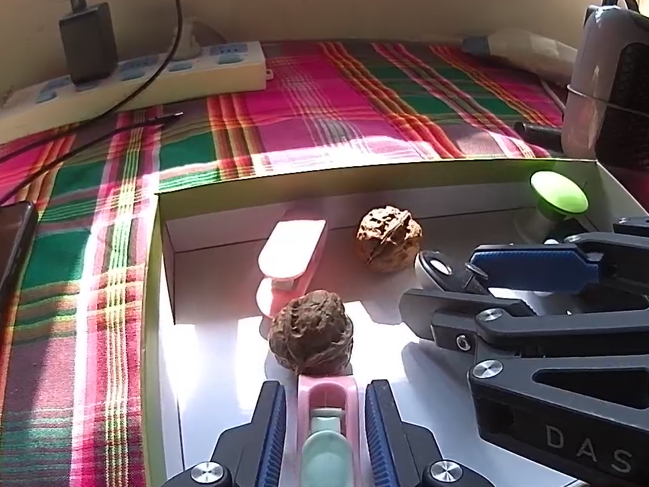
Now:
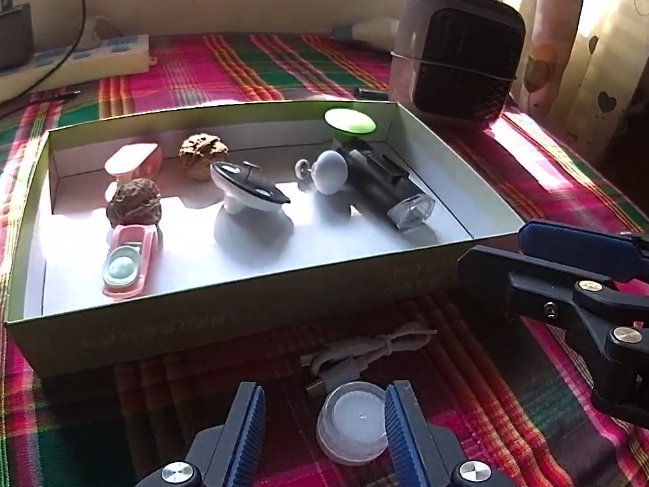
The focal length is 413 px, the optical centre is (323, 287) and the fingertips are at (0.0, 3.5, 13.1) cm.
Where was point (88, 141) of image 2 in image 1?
[216, 207]
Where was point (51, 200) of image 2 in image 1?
[171, 298]
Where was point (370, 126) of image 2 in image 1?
[582, 201]
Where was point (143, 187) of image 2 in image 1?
[331, 314]
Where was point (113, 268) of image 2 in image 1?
[314, 475]
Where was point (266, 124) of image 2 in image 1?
[457, 188]
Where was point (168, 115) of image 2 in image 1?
[333, 175]
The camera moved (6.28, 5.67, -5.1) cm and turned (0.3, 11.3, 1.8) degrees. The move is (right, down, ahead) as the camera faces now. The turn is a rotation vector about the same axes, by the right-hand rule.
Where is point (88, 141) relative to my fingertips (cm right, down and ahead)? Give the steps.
Match in image 1: (216, 207)
Lens distortion: too large to triangulate
Depth by eye ≈ 20.6 cm
Right of the camera ≈ -14.0 cm
Down from the camera ≈ -8.7 cm
From the fingertips = (right, down, depth) - fingertips = (-14.0, -8.7, 20.6) - (0.0, 3.5, 13.1) = (-14.0, -12.2, 7.5) cm
Between the fingers? no
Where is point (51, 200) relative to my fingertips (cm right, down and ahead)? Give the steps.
Match in image 1: (171, 298)
Lens distortion: too large to triangulate
Depth by eye ≈ 19.4 cm
Right of the camera ≈ -15.4 cm
Down from the camera ≈ -4.9 cm
From the fingertips = (right, down, depth) - fingertips = (-15.4, -4.9, 19.4) - (0.0, 3.5, 13.1) = (-15.4, -8.4, 6.3) cm
Between the fingers? no
